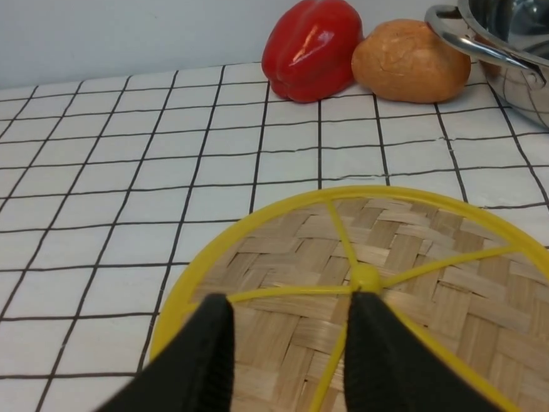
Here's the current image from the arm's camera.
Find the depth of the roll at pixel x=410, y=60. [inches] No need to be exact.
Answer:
Estimated at 16 in.
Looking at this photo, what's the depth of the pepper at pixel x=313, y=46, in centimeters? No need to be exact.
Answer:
That's 44 cm.
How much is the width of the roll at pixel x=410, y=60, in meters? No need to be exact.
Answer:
Around 0.06 m, I'd say.
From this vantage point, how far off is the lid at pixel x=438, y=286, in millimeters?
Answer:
Looks like 269 mm.
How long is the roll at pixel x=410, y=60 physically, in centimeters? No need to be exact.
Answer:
9 cm end to end.
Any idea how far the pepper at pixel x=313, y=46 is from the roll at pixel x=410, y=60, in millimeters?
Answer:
approx 76 mm
